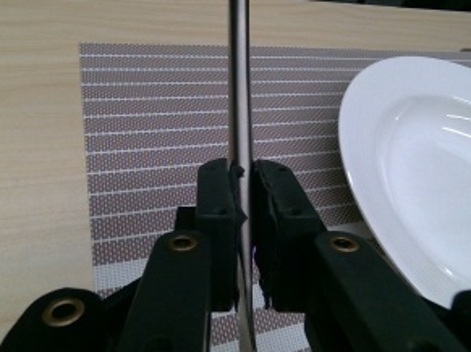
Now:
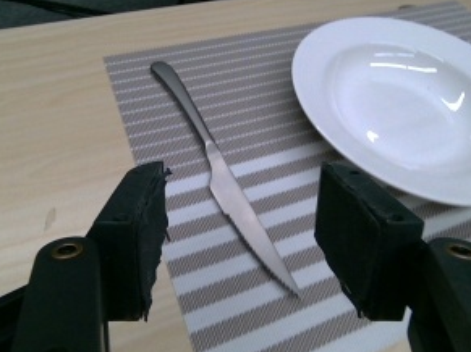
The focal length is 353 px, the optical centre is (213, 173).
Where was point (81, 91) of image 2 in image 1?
[36, 88]
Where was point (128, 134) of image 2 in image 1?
[89, 170]
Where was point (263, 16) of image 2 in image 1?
[300, 29]
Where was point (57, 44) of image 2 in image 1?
[18, 11]
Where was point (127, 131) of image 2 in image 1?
[88, 164]
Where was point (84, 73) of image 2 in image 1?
[47, 62]
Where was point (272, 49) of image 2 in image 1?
[309, 76]
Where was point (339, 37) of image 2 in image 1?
[401, 81]
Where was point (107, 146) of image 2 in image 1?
[54, 183]
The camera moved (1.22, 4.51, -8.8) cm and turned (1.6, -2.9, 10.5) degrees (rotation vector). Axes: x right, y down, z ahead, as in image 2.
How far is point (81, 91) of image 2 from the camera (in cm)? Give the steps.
In image 1: (36, 88)
Lens distortion: small
Without the rotation = (36, 88) rotated by (-1.6, 2.9, -10.5) degrees = (47, 131)
Disparity in y = 131 − 91 = 40 px
Pixels from centre = 131 − 173 = -42 px
Depth = (focal length × move down − pixels from centre × move ahead) / disparity = (353 × 4.51 − (-42) × (-8.8)) / 40 = (1592.03 − 369.6) / 40 = 1222.43 / 40 = 30.6 cm
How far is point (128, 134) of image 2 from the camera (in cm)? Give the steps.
In image 1: (89, 170)
Lens distortion: small
Without the rotation = (89, 170) rotated by (-1.6, 2.9, -10.5) degrees = (111, 200)
Disparity in y = 200 − 134 = 66 px
Pixels from centre = 200 − 173 = 27 px
Depth = (focal length × move down − pixels from centre × move ahead) / disparity = (353 × 4.51 − 27 × (-8.8)) / 66 = (1592.03 − (-237.6)) / 66 = 1829.63 / 66 = 27.7 cm
